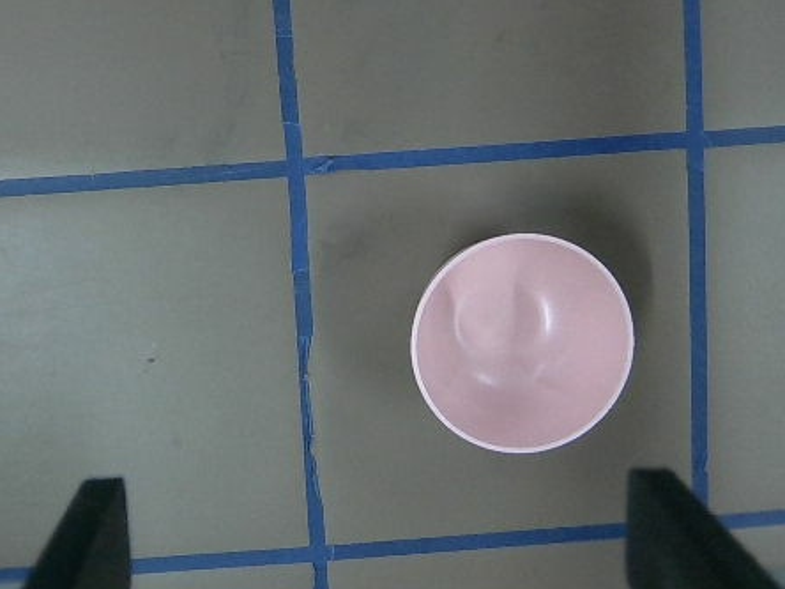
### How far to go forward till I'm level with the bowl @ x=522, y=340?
31.6cm.

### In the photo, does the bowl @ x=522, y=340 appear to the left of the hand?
No.

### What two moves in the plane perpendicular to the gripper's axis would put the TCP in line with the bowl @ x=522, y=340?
Right 10.9cm and down 5.9cm.

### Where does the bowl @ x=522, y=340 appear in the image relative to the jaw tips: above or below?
Above.

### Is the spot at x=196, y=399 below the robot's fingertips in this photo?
No.

